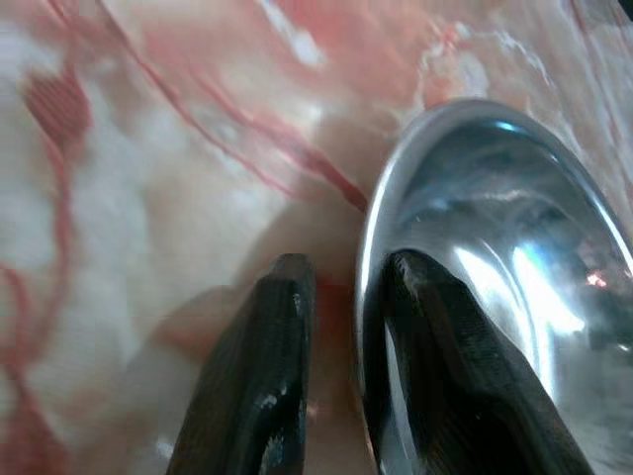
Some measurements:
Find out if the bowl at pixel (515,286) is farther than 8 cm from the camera Yes.
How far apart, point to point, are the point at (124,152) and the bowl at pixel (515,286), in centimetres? 16.5 cm.
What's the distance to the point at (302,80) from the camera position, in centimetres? 16.0 cm.
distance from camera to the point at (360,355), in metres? 0.087 m.
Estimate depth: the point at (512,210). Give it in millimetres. 174 mm.
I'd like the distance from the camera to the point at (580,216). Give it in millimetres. 175 mm.
